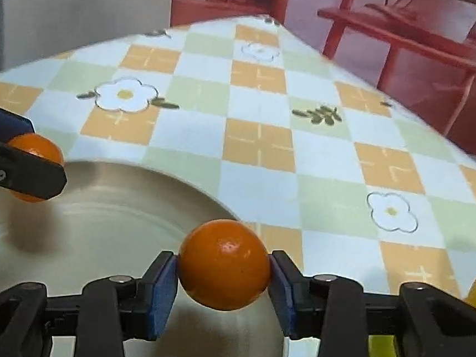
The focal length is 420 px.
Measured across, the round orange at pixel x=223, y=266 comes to 31 mm.
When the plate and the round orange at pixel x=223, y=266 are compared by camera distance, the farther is the plate.
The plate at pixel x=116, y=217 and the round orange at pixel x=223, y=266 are 124 mm apart.
